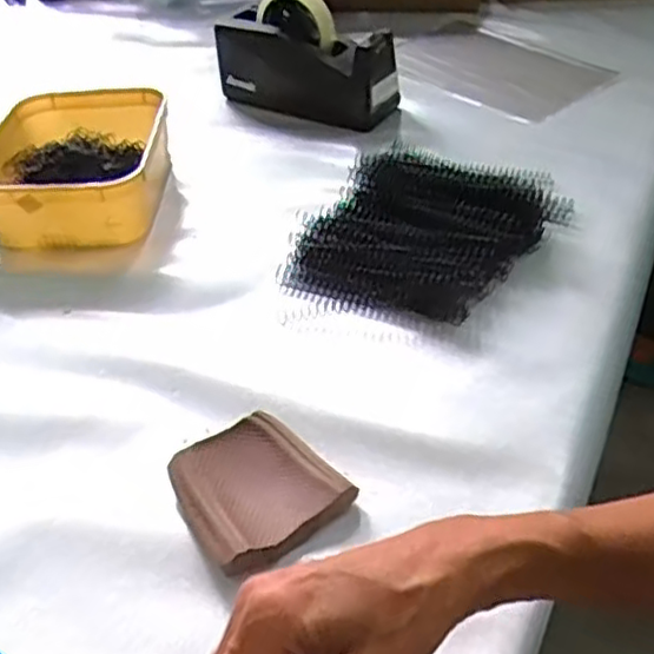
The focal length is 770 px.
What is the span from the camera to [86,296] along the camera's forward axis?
62.8 cm

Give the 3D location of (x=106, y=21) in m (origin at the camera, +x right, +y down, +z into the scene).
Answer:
(-0.330, -0.456, 1.134)

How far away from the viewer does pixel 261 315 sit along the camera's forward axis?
60.4 centimetres

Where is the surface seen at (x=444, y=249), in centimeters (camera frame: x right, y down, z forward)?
(9.3, -6.1, 60.3)

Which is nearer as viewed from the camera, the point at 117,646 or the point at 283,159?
the point at 117,646

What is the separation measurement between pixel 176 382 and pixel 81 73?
0.640m

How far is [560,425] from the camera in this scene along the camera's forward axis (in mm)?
497

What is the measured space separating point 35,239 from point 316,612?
0.511 meters

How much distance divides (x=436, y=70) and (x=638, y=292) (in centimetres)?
46.4

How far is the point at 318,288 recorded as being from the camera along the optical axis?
0.619 meters

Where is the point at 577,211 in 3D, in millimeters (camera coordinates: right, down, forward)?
(227, -104, 694)

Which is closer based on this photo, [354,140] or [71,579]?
[71,579]

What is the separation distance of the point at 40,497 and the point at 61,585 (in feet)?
0.219

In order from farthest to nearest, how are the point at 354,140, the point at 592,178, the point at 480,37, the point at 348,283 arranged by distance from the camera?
the point at 480,37, the point at 354,140, the point at 592,178, the point at 348,283

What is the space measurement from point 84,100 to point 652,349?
4.441ft

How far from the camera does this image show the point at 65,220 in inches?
26.12

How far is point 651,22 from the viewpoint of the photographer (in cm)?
102.6

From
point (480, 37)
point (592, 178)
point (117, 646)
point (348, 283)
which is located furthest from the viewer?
point (480, 37)

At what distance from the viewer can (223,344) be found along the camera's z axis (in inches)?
22.61

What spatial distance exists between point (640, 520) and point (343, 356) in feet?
0.898

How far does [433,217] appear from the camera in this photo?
64.0 centimetres

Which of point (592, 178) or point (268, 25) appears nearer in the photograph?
point (592, 178)

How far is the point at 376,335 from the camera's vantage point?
58.3 centimetres
